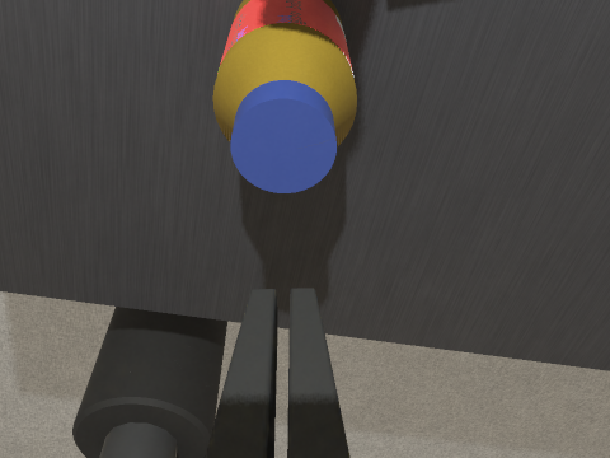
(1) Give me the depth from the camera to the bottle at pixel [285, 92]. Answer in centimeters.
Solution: around 15.7cm
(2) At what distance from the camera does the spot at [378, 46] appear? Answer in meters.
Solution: around 0.243m
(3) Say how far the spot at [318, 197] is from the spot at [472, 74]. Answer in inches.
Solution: around 3.6in
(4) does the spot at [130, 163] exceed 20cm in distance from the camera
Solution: yes
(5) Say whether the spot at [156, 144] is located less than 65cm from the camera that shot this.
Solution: yes
